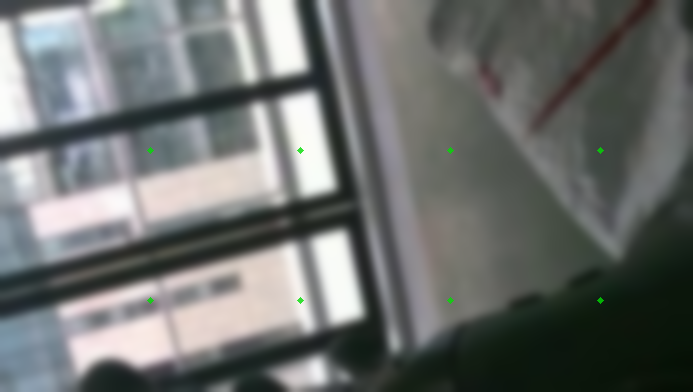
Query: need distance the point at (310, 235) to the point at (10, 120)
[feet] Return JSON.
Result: {"answer_ft": 4.1}
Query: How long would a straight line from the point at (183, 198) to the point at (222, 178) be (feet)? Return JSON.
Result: {"answer_ft": 0.6}
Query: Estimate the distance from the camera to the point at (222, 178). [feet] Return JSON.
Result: {"answer_ft": 8.5}
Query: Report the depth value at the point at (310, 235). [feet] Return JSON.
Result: {"answer_ft": 9.0}
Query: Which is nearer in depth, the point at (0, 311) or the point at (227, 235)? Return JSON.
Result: {"answer": "point at (0, 311)"}
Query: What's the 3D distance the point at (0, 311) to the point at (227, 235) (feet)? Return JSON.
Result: {"answer_ft": 3.0}
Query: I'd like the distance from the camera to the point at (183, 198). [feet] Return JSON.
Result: {"answer_ft": 8.3}
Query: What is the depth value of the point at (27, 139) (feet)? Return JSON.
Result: {"answer_ft": 7.5}
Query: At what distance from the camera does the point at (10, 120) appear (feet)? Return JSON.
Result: {"answer_ft": 7.5}
